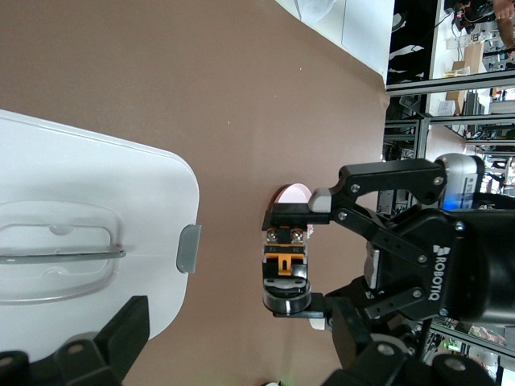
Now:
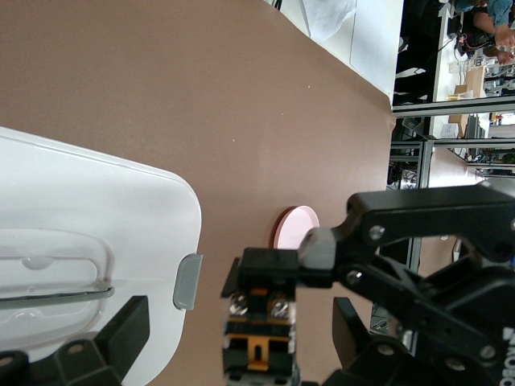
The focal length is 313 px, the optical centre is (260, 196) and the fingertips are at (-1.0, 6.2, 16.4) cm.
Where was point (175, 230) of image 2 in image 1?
[176, 203]
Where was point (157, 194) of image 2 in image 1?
[159, 171]
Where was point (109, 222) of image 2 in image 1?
[118, 196]
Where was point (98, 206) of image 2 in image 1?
[108, 182]
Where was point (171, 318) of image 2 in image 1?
[176, 280]
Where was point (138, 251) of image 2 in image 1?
[144, 221]
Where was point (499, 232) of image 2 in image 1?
[427, 186]
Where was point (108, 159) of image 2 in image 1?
[114, 141]
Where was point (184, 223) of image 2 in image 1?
[184, 198]
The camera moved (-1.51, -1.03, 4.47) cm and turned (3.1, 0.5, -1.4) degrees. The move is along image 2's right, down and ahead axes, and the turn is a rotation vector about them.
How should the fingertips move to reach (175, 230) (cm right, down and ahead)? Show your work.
Match in image 1: (176, 203)
Lens distortion: small
Without the rotation = (176, 203) rotated by (-3.1, -0.5, 1.4) degrees = (172, 218)
Parallax in y = 218 − 230 = -12 px
Pixels from centre = 218 − 196 = 22 px
Depth = (focal length × move down − pixels from centre × move ahead) / parallax = (313 × (-1.03) − 22 × 4.47) / (-12) = (-322.39 − 98.34) / (-12) = -420.73 / (-12) = 35.1 cm
Right of the camera = (x − centre x) × depth / focal length = (175 − 260) × 35.1 / 313 = -9.5 cm
Down from the camera = (y − centre y) × depth / focal length = (230 − 196) × 35.1 / 313 = 3.8 cm
Offset = (right, down, depth) − fingertips = (-9.5, 3.8, 35.1) − (-1.0, 6.2, 16.4) = (-8.5, -2.4, 18.7) cm
Is that point where the fingertips would close? no
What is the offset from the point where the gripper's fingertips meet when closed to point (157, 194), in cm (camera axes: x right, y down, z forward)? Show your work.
Match in image 1: (159, 171)
Lens distortion: small
Without the rotation = (159, 171) rotated by (-3.1, -0.5, 1.4) degrees = (157, 185)
Parallax in y = 185 − 194 = -9 px, too small to triangulate
Depth ≈ 32.2 cm
Right of the camera = (x − centre x) × depth / focal length = (157 − 260) × 32.2 / 313 = -10.6 cm
Down from the camera = (y − centre y) × depth / focal length = (194 − 196) × 32.2 / 313 = -0.2 cm
Offset = (right, down, depth) − fingertips = (-10.6, -0.2, 32.2) − (-1.0, 6.2, 16.4) = (-9.6, -6.4, 15.8) cm
Is that point where the fingertips would close? no
